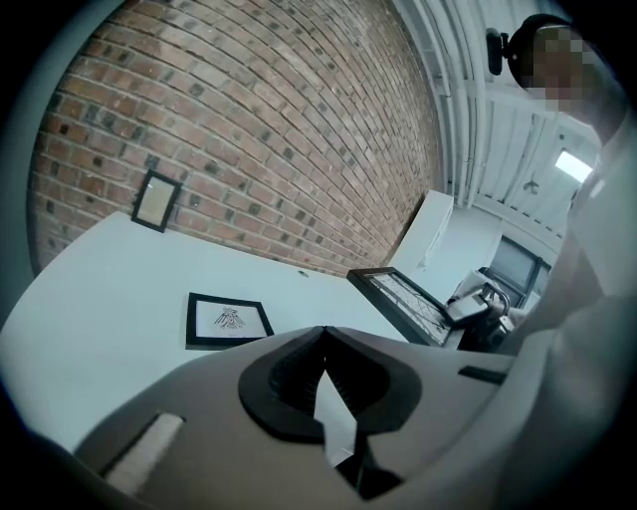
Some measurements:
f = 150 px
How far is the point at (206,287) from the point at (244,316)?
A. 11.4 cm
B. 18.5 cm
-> A. 11.4 cm
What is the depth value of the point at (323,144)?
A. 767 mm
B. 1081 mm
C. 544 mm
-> C. 544 mm
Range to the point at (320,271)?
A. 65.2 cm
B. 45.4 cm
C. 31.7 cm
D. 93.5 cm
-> D. 93.5 cm
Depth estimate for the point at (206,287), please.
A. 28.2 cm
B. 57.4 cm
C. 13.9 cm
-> A. 28.2 cm
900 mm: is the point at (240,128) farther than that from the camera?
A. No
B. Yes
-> A. No
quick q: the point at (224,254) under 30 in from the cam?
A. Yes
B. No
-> A. Yes
